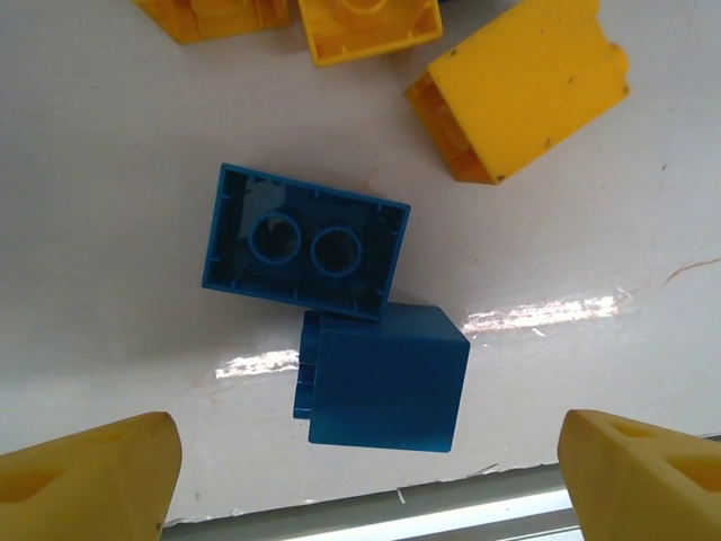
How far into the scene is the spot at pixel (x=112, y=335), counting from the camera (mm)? Relative to the camera, the spot at pixel (x=112, y=335) sits at a depth of 137 mm.
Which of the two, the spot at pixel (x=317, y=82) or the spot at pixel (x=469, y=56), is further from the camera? Of the spot at pixel (x=317, y=82) and the spot at pixel (x=469, y=56), the one farther from the camera is the spot at pixel (x=317, y=82).
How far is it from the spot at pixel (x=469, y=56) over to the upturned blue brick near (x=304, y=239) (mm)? Going straight from the spot at pixel (x=469, y=56) to the upturned blue brick near (x=304, y=239) covers 59 mm.
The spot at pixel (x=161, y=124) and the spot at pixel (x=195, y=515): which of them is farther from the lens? When the spot at pixel (x=161, y=124) and the spot at pixel (x=195, y=515) are compared by camera distance, the farther is the spot at pixel (x=195, y=515).
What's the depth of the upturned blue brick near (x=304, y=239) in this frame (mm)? Measured from the camera, the upturned blue brick near (x=304, y=239) is 118 mm away.
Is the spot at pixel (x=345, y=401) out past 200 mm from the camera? no
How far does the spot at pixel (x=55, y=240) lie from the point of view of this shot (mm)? Along the camera's viewing axis, the spot at pixel (x=55, y=240) is 130 mm out.
